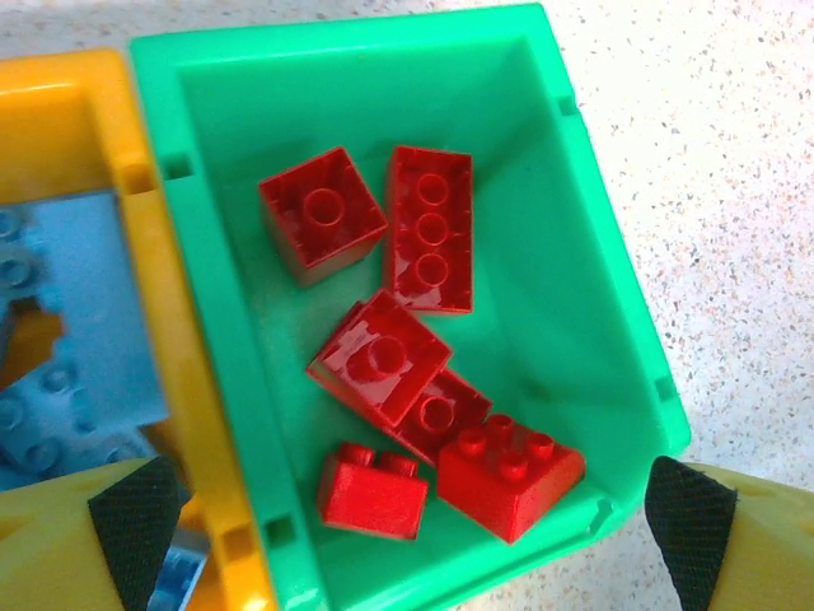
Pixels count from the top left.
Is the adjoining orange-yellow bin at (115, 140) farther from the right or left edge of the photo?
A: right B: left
A: right
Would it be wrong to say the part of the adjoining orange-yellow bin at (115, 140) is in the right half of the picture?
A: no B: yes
B: yes
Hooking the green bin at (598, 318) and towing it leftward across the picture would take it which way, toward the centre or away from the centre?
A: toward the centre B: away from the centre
A: toward the centre
